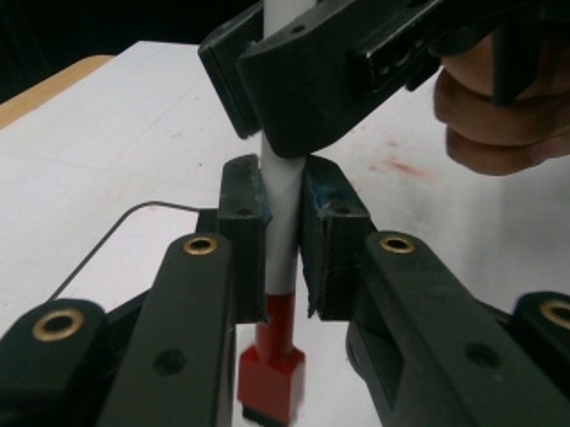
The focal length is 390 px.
Is the spot at (503, 164) farther from the camera than the marker at pixel (282, 214), or is it the other way around? spot at (503, 164)
Is the spot at (309, 273) farther from the camera than the spot at (193, 100), or is it the other way around? spot at (193, 100)
Is the spot at (488, 232) farther from the camera than the spot at (309, 173), or is it the other way around? spot at (488, 232)
